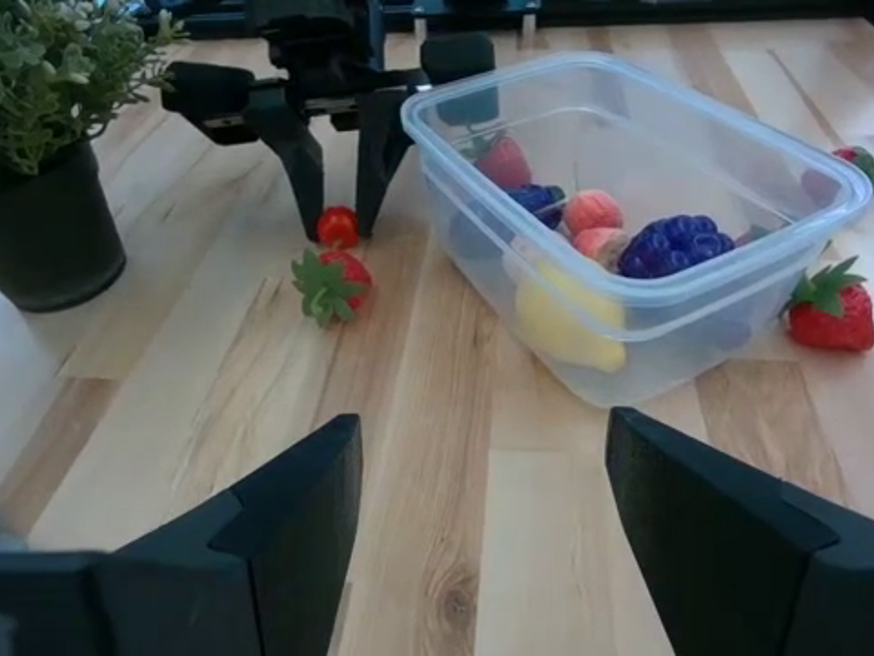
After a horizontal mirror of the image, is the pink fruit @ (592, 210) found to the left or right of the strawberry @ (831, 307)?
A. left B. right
B. right
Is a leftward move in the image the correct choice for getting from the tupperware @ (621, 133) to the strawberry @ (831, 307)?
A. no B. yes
A. no
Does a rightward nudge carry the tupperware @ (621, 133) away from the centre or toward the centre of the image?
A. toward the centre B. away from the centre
B. away from the centre
